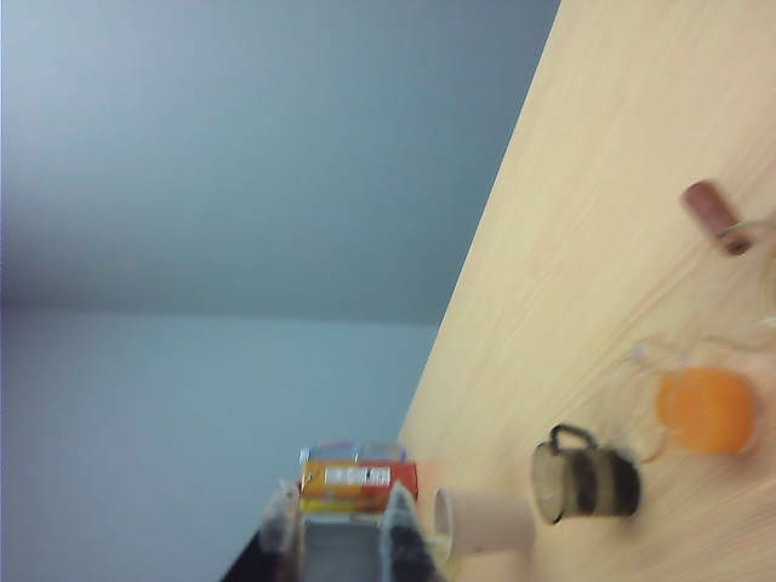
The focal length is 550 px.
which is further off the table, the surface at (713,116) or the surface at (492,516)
The surface at (492,516) is higher.

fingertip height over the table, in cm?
The drop is 23.8 centimeters.

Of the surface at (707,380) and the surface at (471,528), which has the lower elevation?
The surface at (707,380) is lower.

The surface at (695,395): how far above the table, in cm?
It's 3.1 centimeters up.

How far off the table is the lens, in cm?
The camera is at 24.7 centimeters.

